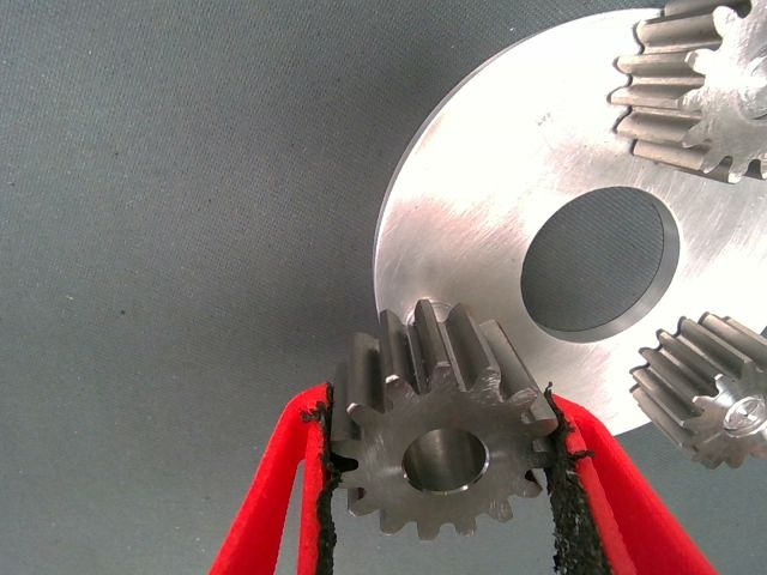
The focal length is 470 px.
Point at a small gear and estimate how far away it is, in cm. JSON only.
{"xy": [444, 419], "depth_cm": 8.0}
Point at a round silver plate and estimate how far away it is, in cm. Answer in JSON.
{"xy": [520, 140], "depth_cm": 11.5}
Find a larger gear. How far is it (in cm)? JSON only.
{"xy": [696, 95], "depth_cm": 9.4}
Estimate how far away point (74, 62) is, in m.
0.11
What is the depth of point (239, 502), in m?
0.17
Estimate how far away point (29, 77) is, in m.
0.11
